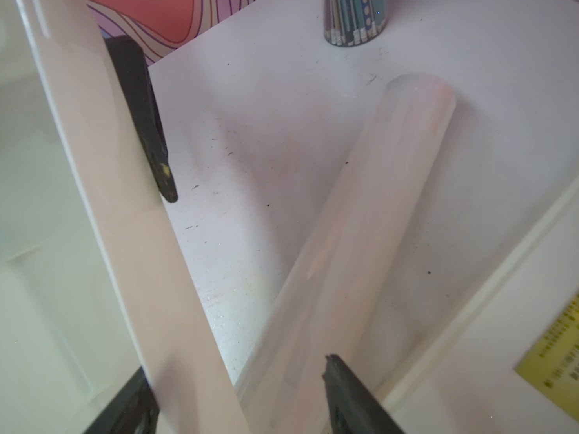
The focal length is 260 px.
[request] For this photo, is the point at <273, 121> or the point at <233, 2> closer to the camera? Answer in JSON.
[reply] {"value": "point at <273, 121>"}
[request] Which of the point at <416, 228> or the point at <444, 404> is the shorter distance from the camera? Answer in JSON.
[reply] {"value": "point at <444, 404>"}
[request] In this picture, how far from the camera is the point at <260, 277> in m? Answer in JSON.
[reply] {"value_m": 0.276}
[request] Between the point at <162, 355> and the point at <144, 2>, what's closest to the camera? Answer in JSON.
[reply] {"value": "point at <162, 355>"}
